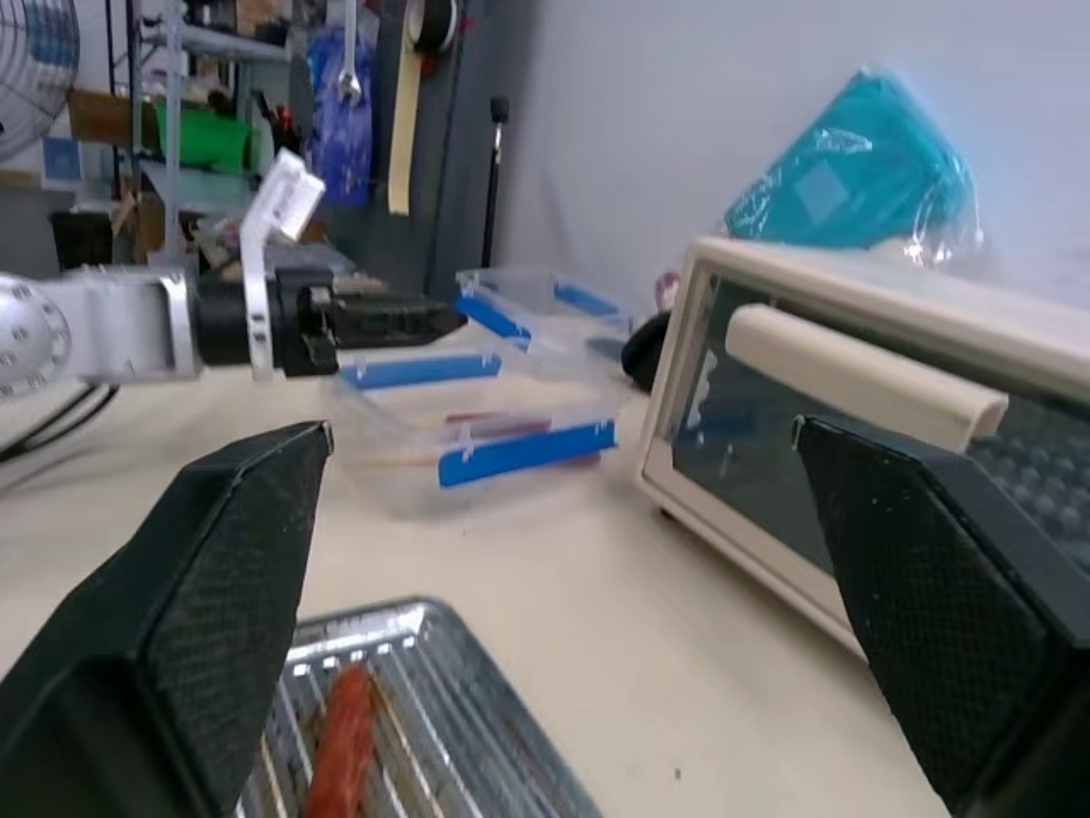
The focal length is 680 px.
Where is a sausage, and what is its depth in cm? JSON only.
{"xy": [343, 759], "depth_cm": 23.4}
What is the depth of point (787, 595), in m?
0.363
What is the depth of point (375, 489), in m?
0.458
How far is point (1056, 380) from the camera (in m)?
0.265
